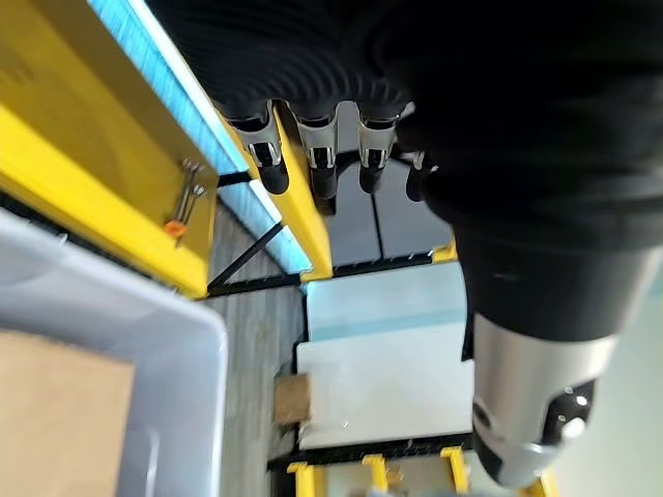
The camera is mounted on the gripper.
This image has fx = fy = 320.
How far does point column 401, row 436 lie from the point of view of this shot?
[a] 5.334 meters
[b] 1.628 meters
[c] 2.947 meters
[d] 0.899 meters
b
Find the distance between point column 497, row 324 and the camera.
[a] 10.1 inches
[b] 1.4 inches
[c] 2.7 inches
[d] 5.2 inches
c
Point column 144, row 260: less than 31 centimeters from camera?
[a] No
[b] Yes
a
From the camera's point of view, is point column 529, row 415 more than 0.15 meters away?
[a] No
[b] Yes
a
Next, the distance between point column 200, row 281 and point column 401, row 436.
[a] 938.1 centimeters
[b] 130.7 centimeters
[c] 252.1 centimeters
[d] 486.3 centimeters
b
